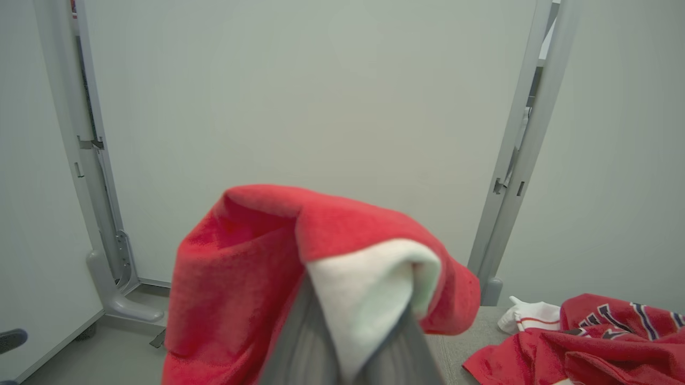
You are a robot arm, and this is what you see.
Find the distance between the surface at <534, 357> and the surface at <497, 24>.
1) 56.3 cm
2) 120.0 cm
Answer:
1) 56.3 cm
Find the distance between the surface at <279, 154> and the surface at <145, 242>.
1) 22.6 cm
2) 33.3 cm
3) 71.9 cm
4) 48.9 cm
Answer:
4) 48.9 cm
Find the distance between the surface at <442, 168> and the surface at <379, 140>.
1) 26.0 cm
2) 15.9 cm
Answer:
2) 15.9 cm
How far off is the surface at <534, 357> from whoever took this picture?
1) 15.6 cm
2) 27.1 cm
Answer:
2) 27.1 cm
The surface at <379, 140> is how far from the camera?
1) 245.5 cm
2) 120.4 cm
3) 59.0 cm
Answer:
3) 59.0 cm
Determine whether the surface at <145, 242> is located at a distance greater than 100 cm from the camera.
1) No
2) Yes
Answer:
1) No
